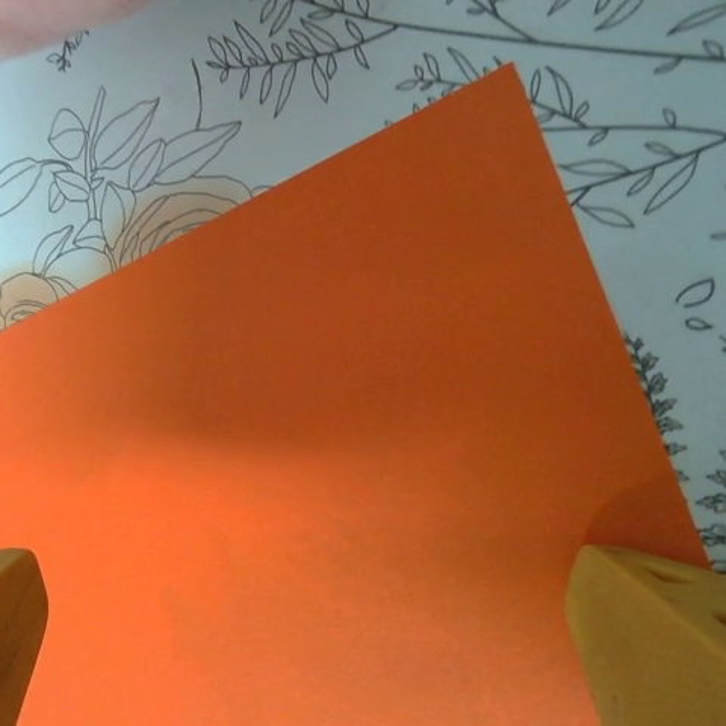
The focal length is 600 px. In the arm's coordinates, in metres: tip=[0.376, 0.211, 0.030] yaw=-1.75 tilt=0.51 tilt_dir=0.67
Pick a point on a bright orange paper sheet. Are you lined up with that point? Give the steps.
Bright orange paper sheet: pixel (307, 460)
Spot straight below the gripper: (339, 541)
Error right in the picture ≈ -0.007 m
Error up in the picture ≈ 0.014 m
Picture right, in the arm's axes = (cos(yaw), sin(yaw)) = (cos(-1.75), sin(-1.75)) = (-0.178, -0.984)
Picture up, in the arm's axes = (-sin(yaw), cos(yaw)) = (0.984, -0.178)
Move = error right × picture right + error up × picture up = -0.007 × (-0.178, -0.984) + 0.014 × (0.984, -0.178) = (0.015, 0.004) m
New position = tip + move = (0.376, 0.211) + (0.015, 0.004) = (0.391, 0.215) m
Distance to move = √(0.015² + 0.004²) = 0.016 m
Lined up (within 0.02 m)? 0.016 < 0.02, so yes
